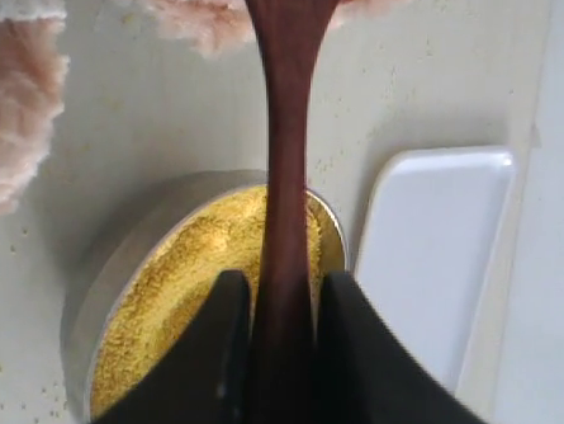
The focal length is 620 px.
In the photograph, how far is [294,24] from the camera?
0.400 ft

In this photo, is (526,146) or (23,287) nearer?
(23,287)

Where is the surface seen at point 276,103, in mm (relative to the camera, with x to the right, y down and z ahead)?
(-1, -20, 117)

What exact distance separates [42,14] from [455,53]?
1.127 feet

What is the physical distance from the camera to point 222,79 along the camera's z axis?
0.984ft

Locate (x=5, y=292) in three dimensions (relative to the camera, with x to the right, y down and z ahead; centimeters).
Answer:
(-11.4, 3.3, 26.5)

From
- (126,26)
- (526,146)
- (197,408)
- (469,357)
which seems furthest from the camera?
(469,357)

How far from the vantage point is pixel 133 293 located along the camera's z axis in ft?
0.808

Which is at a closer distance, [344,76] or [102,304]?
[102,304]

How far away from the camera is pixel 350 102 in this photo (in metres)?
0.372

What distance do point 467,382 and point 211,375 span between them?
2.010 feet

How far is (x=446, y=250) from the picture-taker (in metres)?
0.518

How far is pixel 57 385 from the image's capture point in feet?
0.988

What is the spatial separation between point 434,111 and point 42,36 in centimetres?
33.3

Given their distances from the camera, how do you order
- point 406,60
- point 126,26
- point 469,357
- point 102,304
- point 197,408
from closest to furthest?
point 197,408
point 102,304
point 126,26
point 406,60
point 469,357

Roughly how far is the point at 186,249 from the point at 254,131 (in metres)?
0.094

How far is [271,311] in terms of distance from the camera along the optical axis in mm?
105

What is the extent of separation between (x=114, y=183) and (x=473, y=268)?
0.379 m

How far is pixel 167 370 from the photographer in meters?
0.084

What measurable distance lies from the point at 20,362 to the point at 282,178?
0.714ft

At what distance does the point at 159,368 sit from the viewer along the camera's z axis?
0.085 m

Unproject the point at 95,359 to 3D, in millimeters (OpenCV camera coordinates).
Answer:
(-66, 52, 230)

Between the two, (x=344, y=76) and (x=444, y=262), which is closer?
(x=344, y=76)
